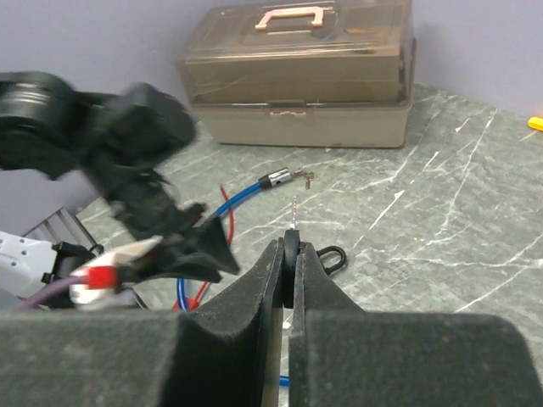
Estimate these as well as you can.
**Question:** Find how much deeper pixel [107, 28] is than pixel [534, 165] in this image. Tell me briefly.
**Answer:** Depth difference is 11.8 cm.

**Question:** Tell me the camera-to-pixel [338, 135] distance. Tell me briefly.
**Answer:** Estimated at 68.6 cm.

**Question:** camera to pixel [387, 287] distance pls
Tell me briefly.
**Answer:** 52.9 cm.

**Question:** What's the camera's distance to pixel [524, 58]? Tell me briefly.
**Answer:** 58.5 cm or so.

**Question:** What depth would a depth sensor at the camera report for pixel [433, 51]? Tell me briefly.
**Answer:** 71.3 cm from the camera.

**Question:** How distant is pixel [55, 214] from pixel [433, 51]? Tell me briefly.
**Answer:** Approximately 84.8 cm.

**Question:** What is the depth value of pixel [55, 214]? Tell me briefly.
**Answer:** Around 80.9 cm.

